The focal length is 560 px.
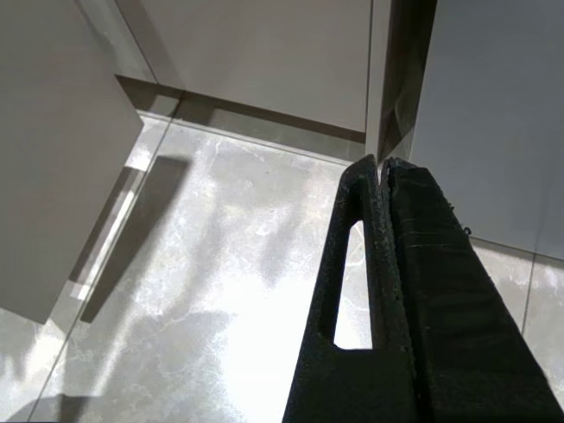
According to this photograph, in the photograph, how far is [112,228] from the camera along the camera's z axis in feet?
2.84

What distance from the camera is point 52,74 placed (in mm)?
616

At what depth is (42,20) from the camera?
58.2cm

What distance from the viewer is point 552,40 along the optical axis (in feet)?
1.32

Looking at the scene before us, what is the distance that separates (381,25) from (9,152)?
1.305 ft

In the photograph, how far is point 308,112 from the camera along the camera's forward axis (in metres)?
0.77

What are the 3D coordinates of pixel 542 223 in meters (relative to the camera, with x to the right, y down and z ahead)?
(0.329, 0.015, 0.674)

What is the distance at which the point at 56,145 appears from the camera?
0.65 m

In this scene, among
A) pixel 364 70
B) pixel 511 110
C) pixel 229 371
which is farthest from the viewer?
pixel 229 371

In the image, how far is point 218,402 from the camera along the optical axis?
75.9 centimetres

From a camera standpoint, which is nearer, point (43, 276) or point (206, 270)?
point (43, 276)

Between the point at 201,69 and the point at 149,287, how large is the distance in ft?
1.04

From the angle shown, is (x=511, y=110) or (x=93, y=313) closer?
(x=511, y=110)

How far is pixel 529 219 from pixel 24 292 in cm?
60.9

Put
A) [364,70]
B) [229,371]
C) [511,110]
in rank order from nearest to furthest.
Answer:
[511,110] < [364,70] < [229,371]

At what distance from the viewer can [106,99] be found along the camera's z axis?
2.379ft

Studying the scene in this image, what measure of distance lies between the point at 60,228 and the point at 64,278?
2.90 inches

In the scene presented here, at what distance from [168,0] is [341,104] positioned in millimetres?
241

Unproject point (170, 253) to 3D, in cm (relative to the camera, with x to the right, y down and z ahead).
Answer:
(-16.1, 6.1, 84.3)

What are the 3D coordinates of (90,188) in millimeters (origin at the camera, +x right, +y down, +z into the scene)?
(-242, -30, 738)

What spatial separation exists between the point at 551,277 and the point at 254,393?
1.464ft

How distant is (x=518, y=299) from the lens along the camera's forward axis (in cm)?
76.6
